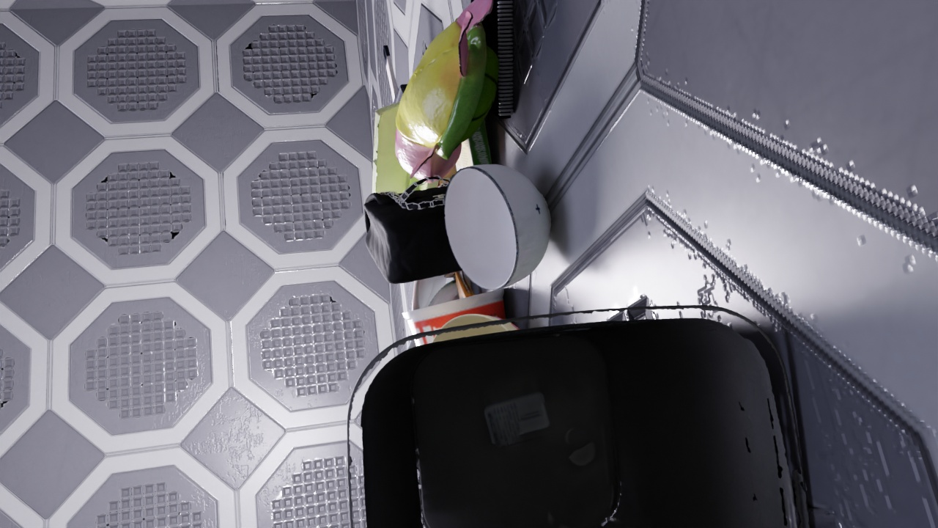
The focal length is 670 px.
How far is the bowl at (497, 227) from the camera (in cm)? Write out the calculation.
Endpoints: (495, 164), (495, 290)
Real span ≈ 11.5 cm
Span in the image = 290 - 164 = 126 px
Depth = focal length × real span / span in the image = 670 × 11.5 / 126 = 61.2 cm
